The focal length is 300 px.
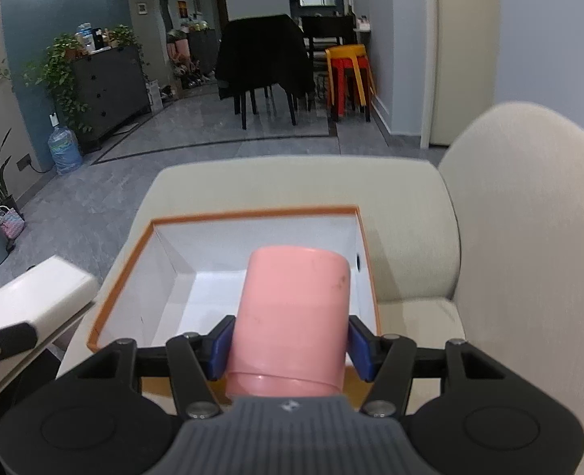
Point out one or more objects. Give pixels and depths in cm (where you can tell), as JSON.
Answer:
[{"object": "pink cylindrical cup", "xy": [293, 314], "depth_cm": 10.9}, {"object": "white box", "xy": [34, 293]}, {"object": "cream sofa seat", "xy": [414, 318], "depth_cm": 38.5}]

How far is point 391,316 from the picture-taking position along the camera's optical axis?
395 millimetres

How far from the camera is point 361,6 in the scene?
83.53 inches

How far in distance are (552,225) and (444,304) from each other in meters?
0.207

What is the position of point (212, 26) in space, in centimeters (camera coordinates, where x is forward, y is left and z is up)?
(483.5, 161.5, 428.9)

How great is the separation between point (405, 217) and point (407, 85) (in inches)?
59.05

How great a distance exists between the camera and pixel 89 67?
1955mm

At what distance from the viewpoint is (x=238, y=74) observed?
185.3 centimetres

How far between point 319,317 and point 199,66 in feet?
18.285

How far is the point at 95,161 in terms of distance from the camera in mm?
2110

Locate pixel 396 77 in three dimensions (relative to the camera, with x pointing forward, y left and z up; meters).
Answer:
(1.534, -0.619, 0.962)

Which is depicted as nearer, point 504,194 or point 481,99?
point 504,194

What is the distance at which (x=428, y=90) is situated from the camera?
1.521 meters

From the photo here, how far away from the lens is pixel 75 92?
188.9 cm

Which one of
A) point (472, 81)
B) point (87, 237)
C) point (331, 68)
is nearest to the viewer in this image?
point (87, 237)

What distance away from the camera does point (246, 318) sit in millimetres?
113

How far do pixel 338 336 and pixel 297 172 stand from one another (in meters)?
0.459

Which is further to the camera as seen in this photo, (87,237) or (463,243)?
(87,237)
